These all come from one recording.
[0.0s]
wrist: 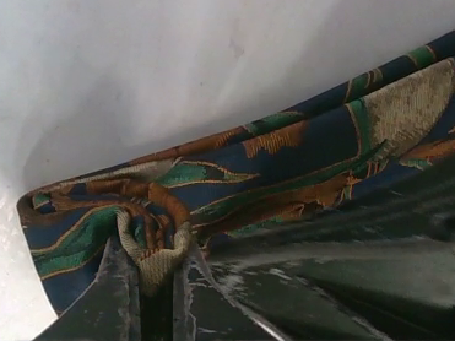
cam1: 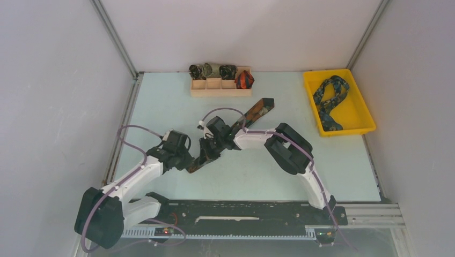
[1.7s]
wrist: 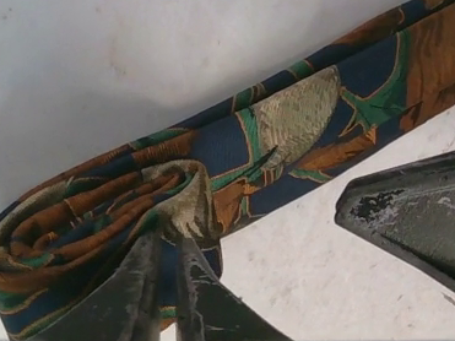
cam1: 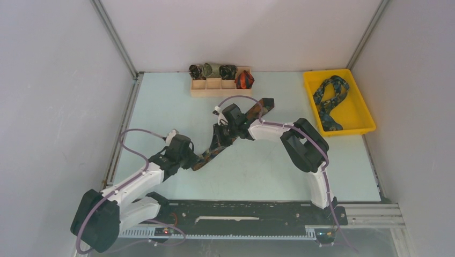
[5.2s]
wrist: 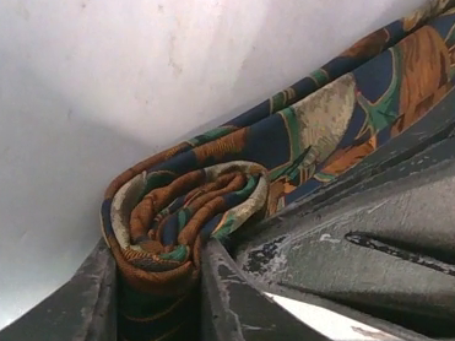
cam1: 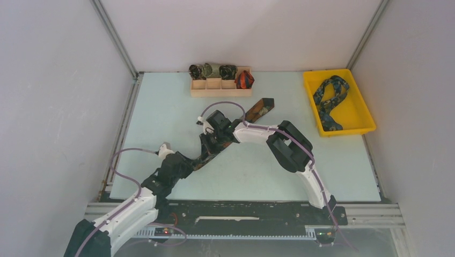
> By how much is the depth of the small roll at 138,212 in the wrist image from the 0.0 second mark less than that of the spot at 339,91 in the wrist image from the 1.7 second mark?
0.047 m
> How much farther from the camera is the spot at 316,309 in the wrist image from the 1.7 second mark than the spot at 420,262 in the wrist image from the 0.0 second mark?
0.115 m
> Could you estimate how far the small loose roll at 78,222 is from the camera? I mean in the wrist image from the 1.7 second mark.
0.147 m
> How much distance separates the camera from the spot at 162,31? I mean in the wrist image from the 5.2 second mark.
0.159 m
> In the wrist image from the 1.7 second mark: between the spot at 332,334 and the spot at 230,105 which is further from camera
the spot at 332,334
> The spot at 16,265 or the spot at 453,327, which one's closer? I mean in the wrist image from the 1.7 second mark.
the spot at 16,265
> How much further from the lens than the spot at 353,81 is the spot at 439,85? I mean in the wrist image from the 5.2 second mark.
0.056 m
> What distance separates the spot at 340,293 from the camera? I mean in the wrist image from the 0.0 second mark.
0.149 m
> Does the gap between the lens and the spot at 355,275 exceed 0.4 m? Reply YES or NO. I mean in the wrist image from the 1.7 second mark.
NO
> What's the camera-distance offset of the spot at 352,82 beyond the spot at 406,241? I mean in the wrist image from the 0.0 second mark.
0.048 m
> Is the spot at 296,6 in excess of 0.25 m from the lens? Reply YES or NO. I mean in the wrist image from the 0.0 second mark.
NO
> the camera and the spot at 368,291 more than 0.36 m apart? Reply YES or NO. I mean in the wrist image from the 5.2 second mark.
NO
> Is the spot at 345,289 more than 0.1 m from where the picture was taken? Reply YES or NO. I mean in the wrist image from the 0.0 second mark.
YES
